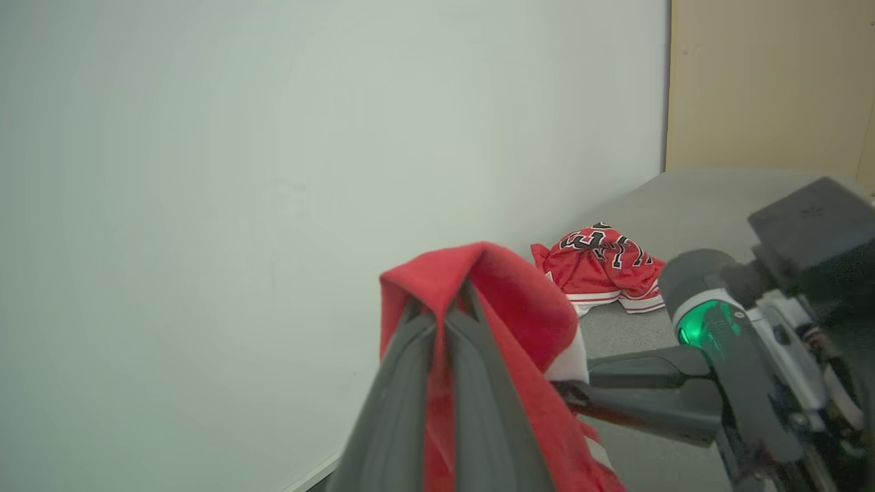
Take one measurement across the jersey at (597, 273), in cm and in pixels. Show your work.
True size ~ 12.2 cm
Edges: (596, 223), (599, 305)
Size in the image = sqrt((599 - 596)**2 + (305 - 223)**2) = 82 px
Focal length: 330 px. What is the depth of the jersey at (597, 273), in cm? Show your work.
Depth = focal length * true size / size in the image = 330 * 12.2 / 82 = 49.1 cm
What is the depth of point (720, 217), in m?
0.700
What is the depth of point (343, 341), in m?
0.630
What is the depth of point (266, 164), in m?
0.494
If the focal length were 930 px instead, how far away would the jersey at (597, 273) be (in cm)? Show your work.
Depth = focal length * true size / size in the image = 930 * 12.2 / 82 = 138.4 cm
